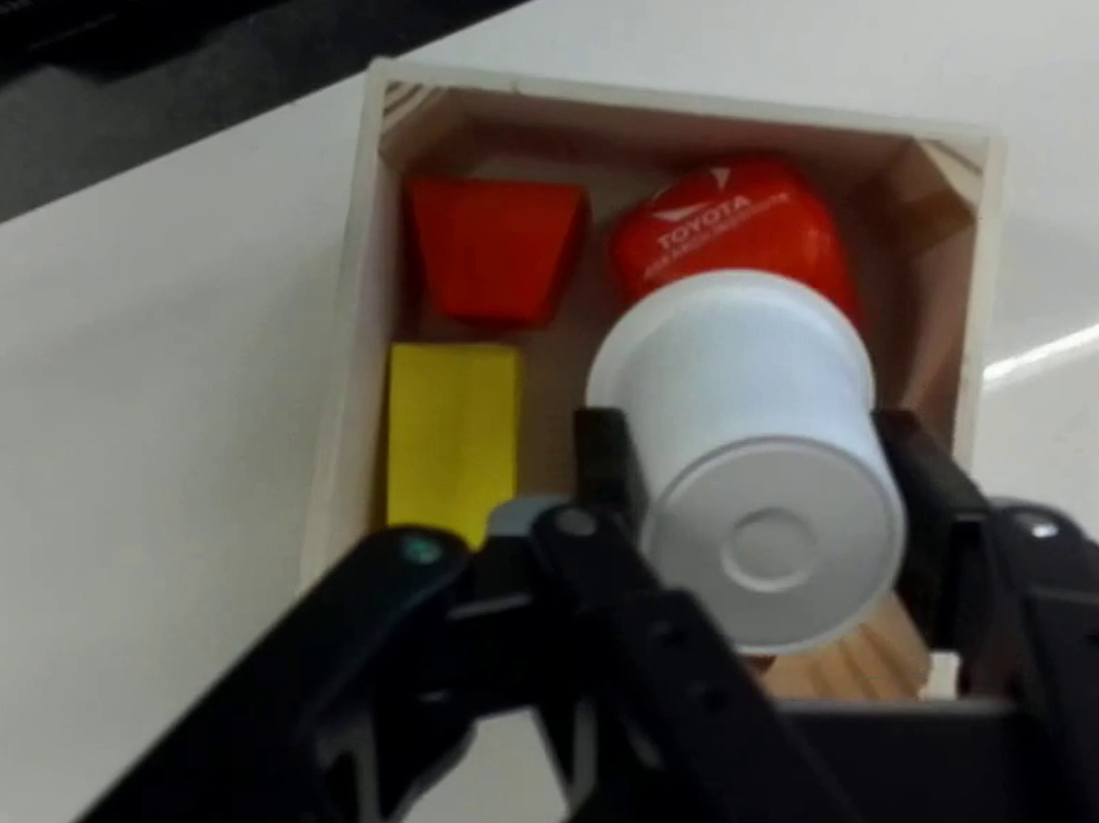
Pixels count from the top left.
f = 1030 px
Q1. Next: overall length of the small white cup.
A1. 6.3 centimeters

